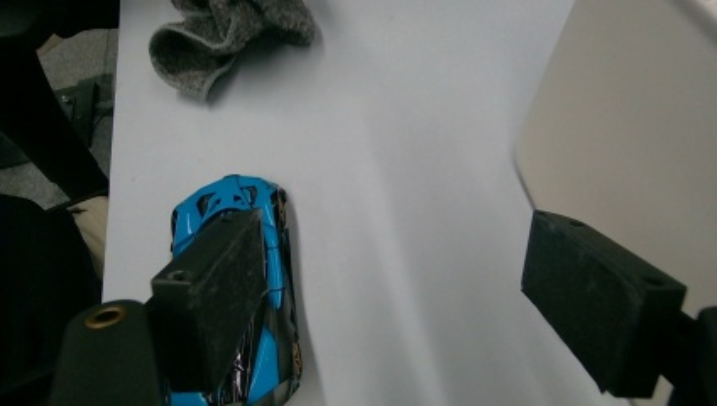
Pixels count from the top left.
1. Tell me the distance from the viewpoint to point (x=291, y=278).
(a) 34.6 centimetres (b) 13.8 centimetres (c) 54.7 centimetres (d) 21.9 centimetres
d
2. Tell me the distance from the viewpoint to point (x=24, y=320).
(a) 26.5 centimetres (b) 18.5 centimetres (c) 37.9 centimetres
a
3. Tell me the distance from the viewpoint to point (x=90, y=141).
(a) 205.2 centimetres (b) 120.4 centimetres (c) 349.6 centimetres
b
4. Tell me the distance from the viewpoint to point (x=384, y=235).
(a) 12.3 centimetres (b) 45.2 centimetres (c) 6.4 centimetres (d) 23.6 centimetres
d
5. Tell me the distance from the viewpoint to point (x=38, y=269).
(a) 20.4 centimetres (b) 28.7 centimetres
b
